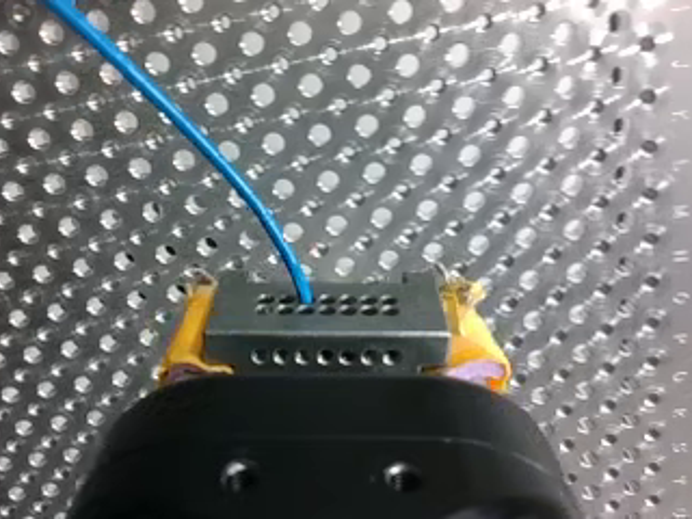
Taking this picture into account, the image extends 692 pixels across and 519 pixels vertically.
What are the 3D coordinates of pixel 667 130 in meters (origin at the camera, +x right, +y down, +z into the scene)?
(0.133, -0.053, 0.276)

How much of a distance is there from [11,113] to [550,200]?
0.774 ft

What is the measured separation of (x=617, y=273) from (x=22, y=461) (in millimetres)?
316

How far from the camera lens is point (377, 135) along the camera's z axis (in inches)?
10.87

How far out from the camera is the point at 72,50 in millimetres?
270

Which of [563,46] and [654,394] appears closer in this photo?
[563,46]

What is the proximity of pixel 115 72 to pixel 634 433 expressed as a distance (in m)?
0.307

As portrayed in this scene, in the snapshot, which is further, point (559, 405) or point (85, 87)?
point (559, 405)

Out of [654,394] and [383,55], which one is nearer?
[383,55]

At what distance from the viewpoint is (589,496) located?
14.11 inches

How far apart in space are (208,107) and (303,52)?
0.046m

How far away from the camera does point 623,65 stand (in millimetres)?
267

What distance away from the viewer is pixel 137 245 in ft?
0.972

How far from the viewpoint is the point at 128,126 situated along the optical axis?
0.918ft

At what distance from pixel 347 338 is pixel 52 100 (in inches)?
8.76

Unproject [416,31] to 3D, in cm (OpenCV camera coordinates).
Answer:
(2.8, -9.0, 26.2)

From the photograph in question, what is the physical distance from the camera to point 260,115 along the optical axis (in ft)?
0.901

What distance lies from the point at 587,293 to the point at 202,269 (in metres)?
0.179

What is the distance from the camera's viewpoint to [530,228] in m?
0.290

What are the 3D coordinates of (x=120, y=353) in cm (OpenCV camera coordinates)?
(-11.1, 4.6, 31.7)

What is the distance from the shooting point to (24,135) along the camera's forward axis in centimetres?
28.2
